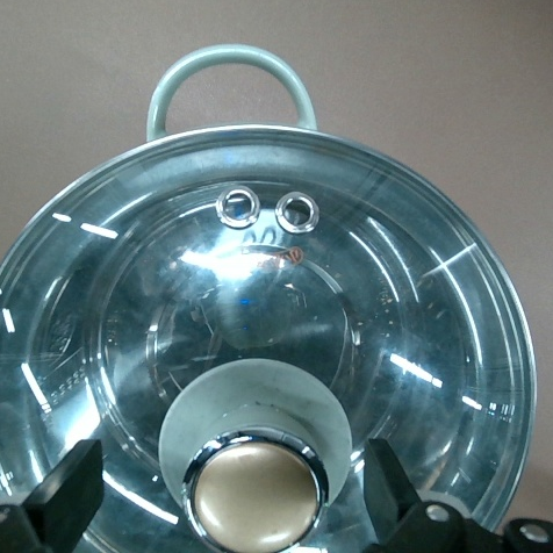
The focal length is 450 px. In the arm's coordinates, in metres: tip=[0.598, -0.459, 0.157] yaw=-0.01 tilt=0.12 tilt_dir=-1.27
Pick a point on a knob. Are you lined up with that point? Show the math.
Knob: pixel (251, 495)
Where the gripper would land: (234, 449)
Gap right in the picture: about 0.006 m
Gap up in the picture: about 0.003 m
Picture right, in the arm's axes = (cos(yaw), sin(yaw)) = (cos(-0.01), sin(-0.01)) = (1.000, -0.010)
Picture up, in the arm's axes = (-sin(yaw), cos(yaw)) = (0.010, 1.000)
Move = gap right * picture right + gap up * picture up = 0.006 * (1.000, -0.010) + 0.003 * (0.010, 1.000) = (0.006, 0.003) m
Goal = tip + move = (0.598, -0.459) + (0.006, 0.003) = (0.604, -0.456) m
Distance to move = sqrt(0.006^2 + 0.003^2) = 0.007 m
Lined up (within 0.02 m)? 0.007 < 0.02, so yes
